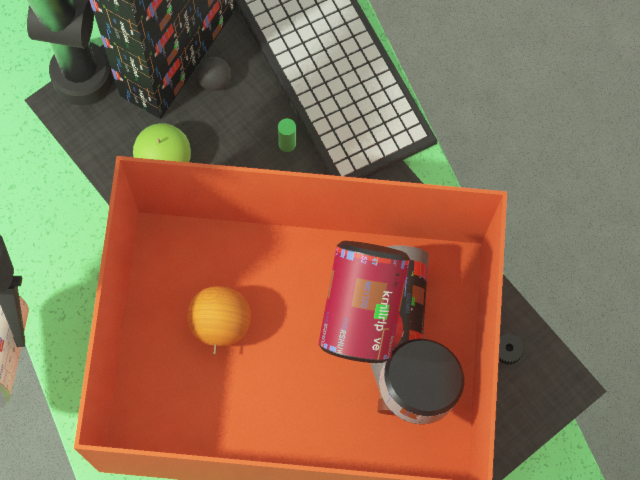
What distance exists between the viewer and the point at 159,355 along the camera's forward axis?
1.47 metres

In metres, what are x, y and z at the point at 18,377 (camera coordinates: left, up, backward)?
(0.535, -0.244, -2.360)

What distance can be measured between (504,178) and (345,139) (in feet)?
3.29

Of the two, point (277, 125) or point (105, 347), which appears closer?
point (105, 347)

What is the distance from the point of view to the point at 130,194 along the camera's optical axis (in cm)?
144.6

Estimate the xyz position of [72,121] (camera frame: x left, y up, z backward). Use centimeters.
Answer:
(28.9, 13.8, -155.3)

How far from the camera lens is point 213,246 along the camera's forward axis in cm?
150.7

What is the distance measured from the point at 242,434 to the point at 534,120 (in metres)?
1.26

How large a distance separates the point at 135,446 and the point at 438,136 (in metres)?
1.23

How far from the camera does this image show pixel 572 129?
251.9cm

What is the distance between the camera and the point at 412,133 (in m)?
1.54

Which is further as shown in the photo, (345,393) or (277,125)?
(277,125)

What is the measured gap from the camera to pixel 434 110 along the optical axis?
2526 mm

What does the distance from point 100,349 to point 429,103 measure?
4.310 ft

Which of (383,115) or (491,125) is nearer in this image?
(383,115)

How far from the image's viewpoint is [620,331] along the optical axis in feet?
7.88

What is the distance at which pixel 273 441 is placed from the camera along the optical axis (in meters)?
1.44
